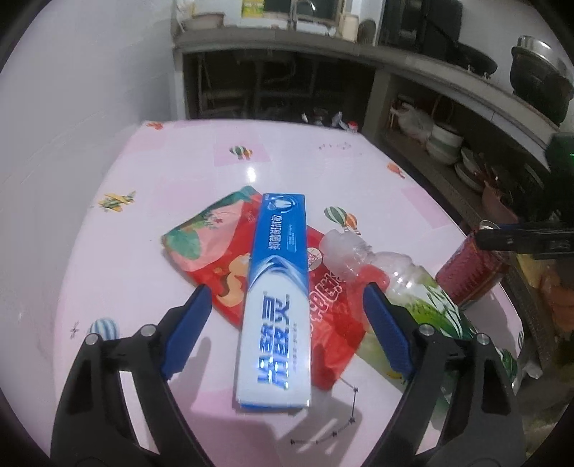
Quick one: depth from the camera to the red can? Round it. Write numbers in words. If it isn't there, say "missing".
Sixteen centimetres.
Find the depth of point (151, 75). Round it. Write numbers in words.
Fifty centimetres.
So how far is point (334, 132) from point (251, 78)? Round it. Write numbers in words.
One hundred four centimetres.
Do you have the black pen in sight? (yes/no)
No.
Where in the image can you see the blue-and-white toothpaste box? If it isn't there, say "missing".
(278, 305)
